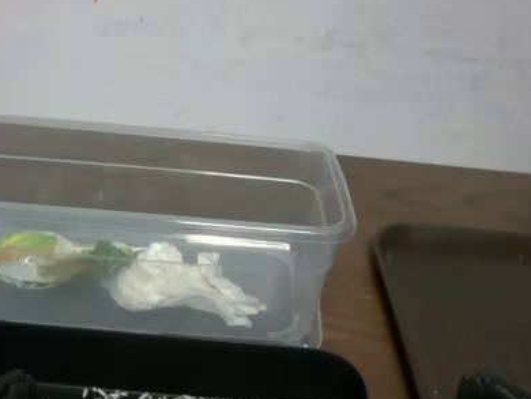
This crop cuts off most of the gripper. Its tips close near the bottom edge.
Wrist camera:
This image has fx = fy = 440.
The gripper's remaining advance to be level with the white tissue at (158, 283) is 16.8 centimeters.
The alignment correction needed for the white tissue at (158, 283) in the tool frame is 5.7 centimeters left and 7.7 centimeters down.
